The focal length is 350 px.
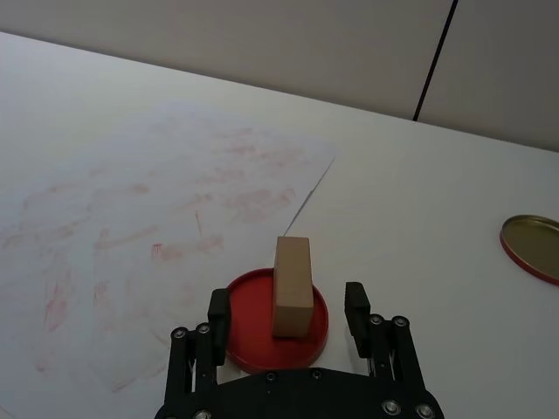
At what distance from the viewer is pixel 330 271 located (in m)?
0.24

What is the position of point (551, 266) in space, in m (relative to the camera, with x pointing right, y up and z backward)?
(0.200, -0.041, -0.248)

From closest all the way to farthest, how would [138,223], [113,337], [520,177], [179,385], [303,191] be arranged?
[179,385]
[113,337]
[138,223]
[303,191]
[520,177]

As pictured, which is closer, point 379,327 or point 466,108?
point 379,327

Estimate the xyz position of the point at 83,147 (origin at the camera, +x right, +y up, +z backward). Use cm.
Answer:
(-18.3, 5.9, -32.4)

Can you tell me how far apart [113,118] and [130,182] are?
11.2cm

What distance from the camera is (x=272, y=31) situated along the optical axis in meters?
0.39

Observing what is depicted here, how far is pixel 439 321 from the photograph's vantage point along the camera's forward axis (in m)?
0.22

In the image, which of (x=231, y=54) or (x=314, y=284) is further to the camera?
(x=231, y=54)

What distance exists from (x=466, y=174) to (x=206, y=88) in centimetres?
30.1

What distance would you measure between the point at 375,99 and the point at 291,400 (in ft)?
1.18

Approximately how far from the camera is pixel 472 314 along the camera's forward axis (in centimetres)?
22.1

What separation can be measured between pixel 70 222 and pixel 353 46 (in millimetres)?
318

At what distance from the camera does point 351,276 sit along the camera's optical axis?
23.8 cm

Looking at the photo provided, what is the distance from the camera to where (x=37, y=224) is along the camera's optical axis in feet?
0.84

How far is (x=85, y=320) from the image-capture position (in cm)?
20.4

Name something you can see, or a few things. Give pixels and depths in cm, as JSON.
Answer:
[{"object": "red disc", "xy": [246, 336], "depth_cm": 19.8}, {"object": "stamp", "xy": [292, 285], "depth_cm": 18.0}, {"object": "gold lid", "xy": [532, 246], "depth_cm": 25.8}]

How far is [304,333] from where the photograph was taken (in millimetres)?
190
